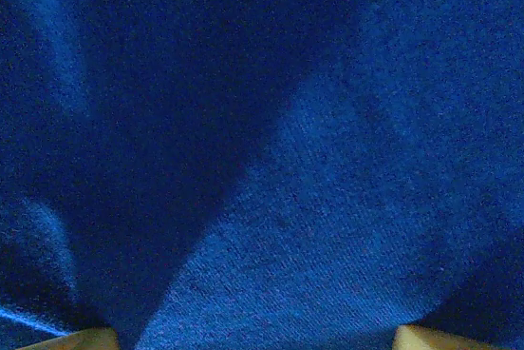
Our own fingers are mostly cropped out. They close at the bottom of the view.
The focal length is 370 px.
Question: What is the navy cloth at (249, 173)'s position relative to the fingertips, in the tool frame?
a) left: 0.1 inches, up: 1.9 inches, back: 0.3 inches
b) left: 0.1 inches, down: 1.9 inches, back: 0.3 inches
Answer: a) left: 0.1 inches, up: 1.9 inches, back: 0.3 inches

